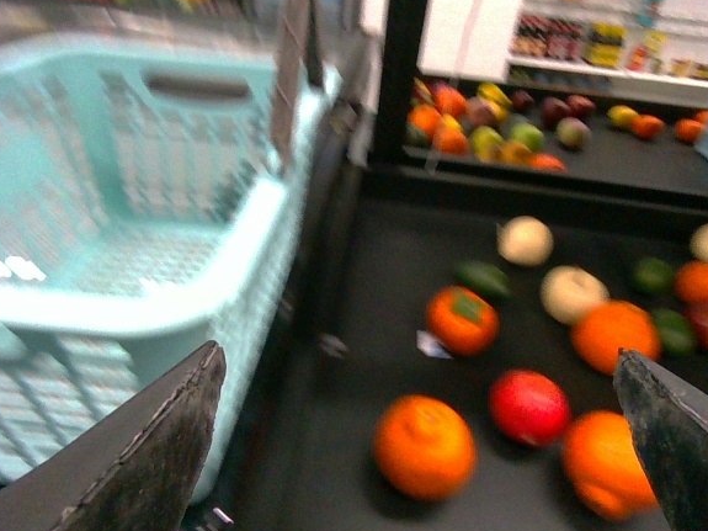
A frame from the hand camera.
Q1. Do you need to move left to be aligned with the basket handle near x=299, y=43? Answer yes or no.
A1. yes

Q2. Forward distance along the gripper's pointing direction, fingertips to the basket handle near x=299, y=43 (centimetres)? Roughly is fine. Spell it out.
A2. twenty-one centimetres

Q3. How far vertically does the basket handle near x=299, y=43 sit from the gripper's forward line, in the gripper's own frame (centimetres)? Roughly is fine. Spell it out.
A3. up four centimetres

